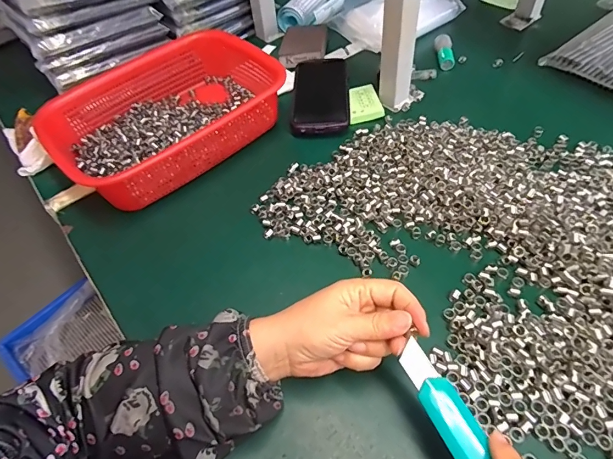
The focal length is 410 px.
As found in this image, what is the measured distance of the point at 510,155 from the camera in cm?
47.8

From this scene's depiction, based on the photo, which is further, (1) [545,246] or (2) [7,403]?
(1) [545,246]

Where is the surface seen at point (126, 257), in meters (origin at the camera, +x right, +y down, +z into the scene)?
(-0.221, 0.035, 0.498)

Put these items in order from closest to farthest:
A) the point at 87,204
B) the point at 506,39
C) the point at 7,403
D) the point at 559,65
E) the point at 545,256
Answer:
the point at 7,403 → the point at 545,256 → the point at 87,204 → the point at 559,65 → the point at 506,39

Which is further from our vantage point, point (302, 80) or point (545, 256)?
point (302, 80)

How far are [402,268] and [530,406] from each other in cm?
15.4

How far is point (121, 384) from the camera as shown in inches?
11.87

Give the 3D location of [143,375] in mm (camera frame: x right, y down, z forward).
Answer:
(-122, 109, 303)

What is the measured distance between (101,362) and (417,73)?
0.550 metres

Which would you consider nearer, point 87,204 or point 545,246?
point 545,246

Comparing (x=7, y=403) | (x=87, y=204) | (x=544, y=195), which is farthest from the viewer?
(x=87, y=204)

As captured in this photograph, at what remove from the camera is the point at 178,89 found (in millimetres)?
626

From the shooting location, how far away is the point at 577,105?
59.7cm

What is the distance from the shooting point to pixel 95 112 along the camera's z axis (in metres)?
0.572

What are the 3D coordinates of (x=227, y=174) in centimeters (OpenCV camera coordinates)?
(-10.2, -7.1, 52.4)

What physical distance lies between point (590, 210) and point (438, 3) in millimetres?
441

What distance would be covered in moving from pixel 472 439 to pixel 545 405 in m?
0.098

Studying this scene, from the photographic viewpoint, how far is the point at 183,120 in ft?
1.804

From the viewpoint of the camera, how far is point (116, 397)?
0.299m

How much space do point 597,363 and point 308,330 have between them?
235 millimetres

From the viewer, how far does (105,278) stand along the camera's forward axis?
1.597 feet

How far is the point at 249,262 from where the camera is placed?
0.513 meters

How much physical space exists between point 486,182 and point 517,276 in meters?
0.109
